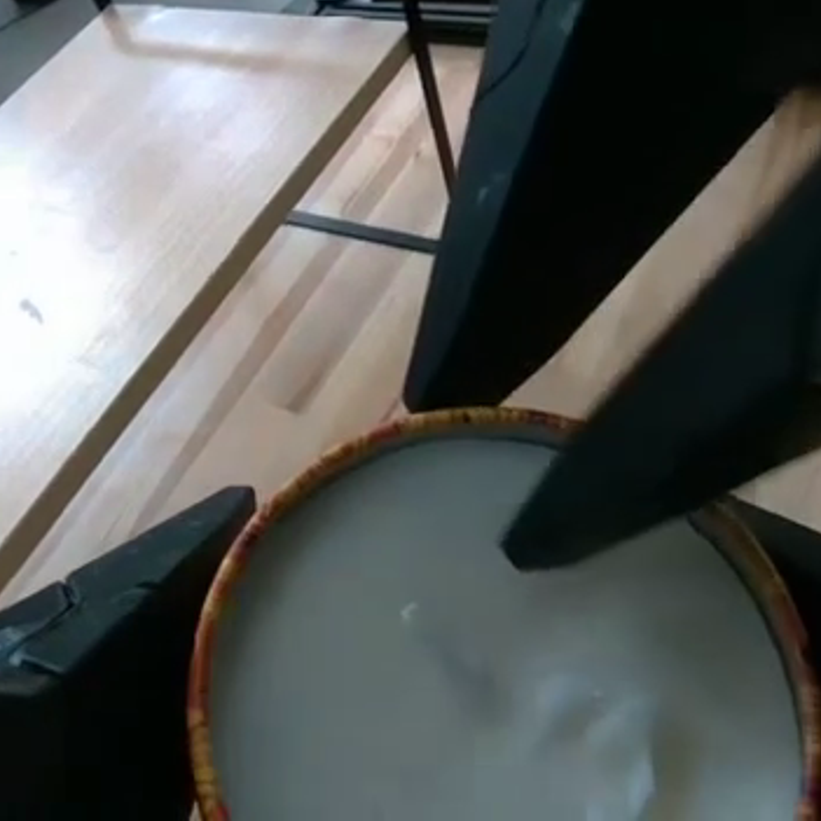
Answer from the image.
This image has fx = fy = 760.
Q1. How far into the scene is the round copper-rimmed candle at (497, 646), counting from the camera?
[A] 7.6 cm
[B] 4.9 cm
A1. A

